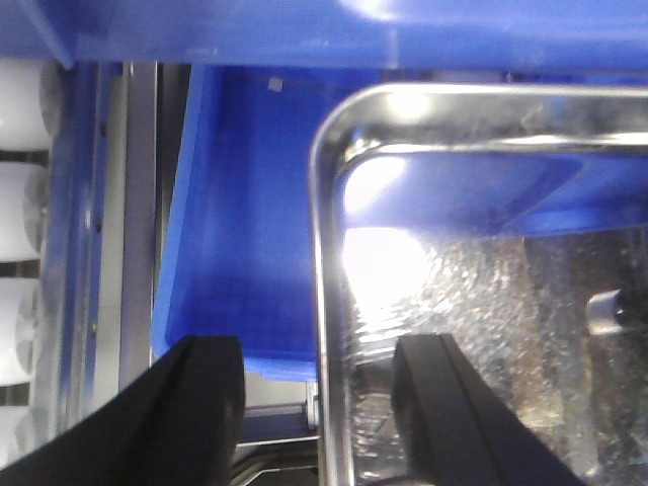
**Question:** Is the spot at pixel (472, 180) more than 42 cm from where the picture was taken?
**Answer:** No.

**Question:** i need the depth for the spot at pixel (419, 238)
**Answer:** 18.6 cm.

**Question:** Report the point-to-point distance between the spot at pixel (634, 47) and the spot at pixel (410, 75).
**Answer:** 6.5 cm.

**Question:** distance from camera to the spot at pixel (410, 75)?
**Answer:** 16.0 cm.

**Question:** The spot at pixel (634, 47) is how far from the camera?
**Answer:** 15.0 cm.

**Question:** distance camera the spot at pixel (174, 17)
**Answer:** 13.7 cm.

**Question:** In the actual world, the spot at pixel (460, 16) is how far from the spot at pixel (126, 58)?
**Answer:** 10.0 cm.

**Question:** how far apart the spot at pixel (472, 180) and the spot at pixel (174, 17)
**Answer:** 10.8 cm.

